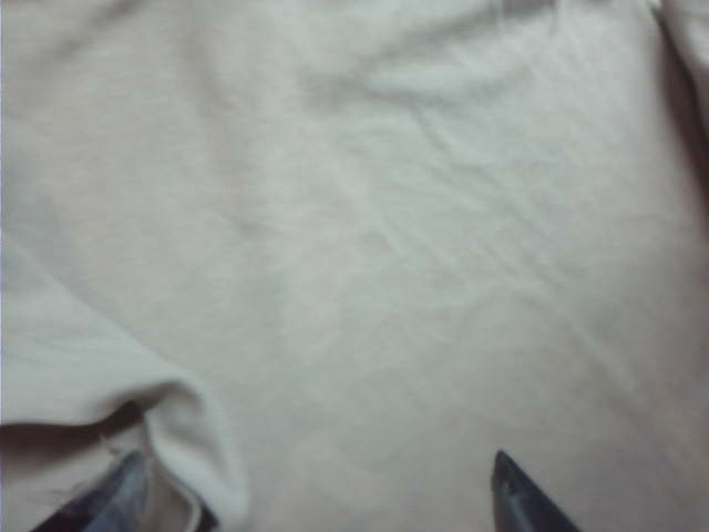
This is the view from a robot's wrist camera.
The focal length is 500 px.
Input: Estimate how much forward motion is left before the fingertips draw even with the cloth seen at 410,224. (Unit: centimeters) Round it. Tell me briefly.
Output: Looks like 12 cm.
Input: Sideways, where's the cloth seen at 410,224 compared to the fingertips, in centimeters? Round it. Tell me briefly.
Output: Probably 3 cm right.
